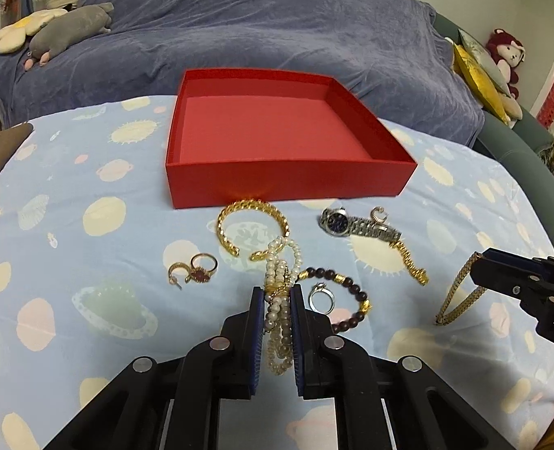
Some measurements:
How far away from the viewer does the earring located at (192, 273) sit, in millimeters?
about 172 mm

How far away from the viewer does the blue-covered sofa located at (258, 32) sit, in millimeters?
about 715 mm

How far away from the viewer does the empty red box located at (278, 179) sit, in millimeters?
about 208 mm

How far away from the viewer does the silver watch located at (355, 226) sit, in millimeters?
about 223 mm

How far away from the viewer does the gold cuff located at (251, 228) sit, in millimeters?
about 208 mm

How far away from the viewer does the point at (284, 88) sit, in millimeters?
about 369 mm

